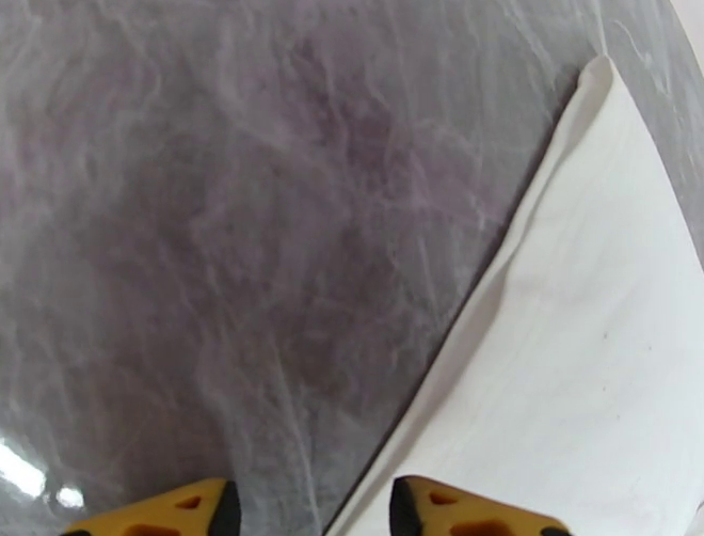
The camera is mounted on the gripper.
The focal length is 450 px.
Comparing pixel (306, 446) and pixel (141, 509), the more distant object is pixel (306, 446).
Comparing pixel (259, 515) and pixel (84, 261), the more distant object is pixel (259, 515).
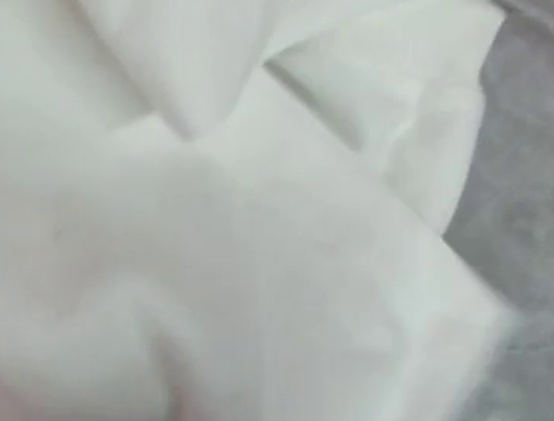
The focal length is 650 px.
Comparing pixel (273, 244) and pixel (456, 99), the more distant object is pixel (456, 99).
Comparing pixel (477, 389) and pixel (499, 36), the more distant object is pixel (499, 36).
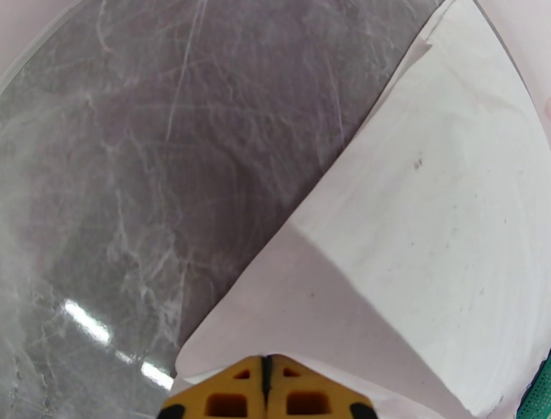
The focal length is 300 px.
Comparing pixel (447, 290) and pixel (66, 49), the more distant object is pixel (447, 290).
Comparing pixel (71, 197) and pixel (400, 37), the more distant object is pixel (400, 37).
